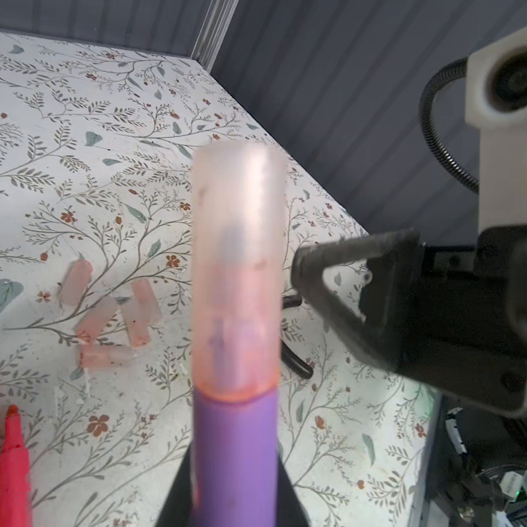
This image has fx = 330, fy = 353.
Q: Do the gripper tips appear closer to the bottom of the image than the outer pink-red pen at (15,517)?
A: Nope
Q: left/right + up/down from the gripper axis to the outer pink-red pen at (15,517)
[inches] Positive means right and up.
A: -4.3, -3.7
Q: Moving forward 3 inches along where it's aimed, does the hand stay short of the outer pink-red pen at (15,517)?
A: Nope
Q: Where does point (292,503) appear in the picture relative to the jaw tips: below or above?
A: Below
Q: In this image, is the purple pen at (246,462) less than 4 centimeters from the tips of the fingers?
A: Nope
